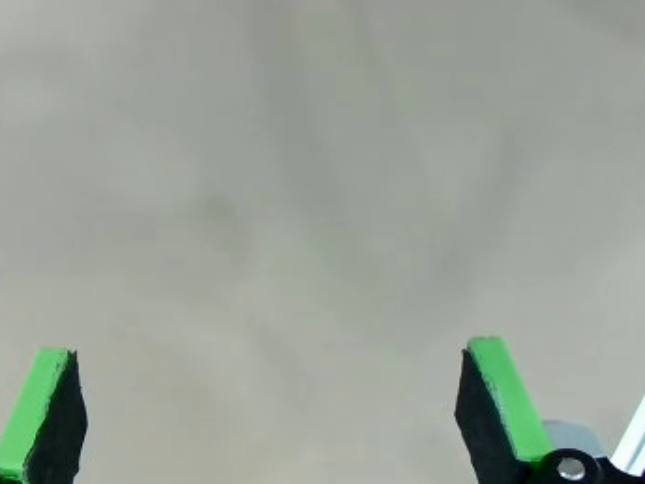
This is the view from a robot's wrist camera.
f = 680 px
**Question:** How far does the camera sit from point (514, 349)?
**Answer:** 33.8 centimeters.

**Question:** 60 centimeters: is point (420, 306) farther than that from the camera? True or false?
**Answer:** False.

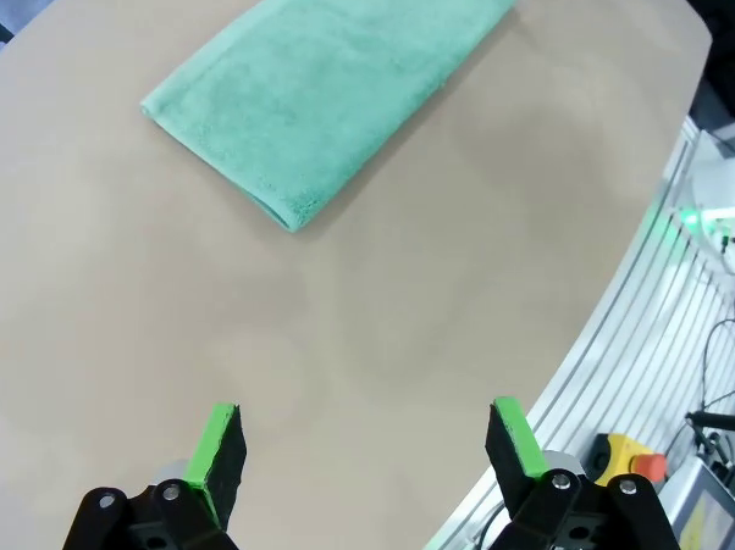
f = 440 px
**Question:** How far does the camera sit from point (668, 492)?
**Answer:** 51.1 centimeters.

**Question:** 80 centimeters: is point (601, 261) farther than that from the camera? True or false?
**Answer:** False.

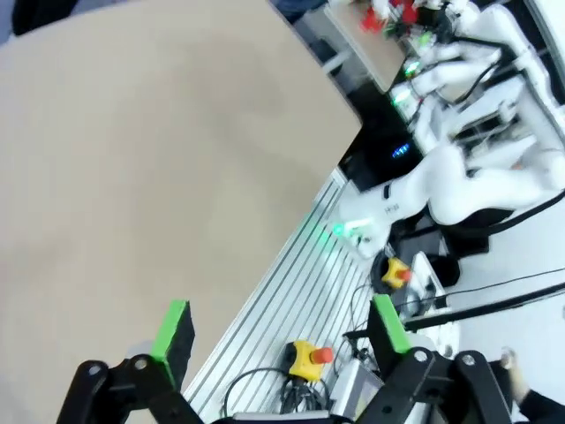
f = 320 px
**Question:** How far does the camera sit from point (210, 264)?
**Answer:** 48.1 centimeters.

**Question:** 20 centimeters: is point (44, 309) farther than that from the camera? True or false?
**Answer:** True.

